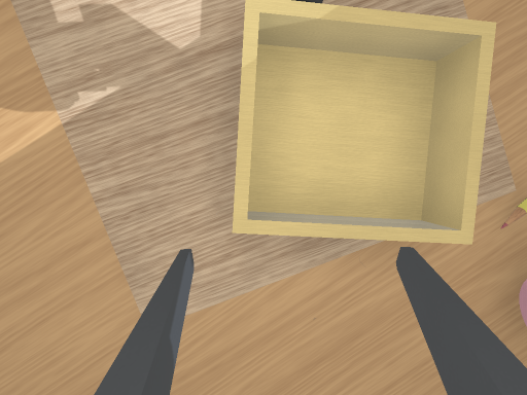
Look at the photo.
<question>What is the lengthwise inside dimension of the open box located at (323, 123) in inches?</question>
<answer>around 4.9 inches</answer>
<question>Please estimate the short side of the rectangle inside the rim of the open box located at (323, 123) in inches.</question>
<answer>around 4.3 inches</answer>
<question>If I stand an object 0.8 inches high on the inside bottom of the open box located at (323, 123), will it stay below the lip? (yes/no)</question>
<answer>yes</answer>
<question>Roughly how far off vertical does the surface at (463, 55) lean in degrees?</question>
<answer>around 0°</answer>
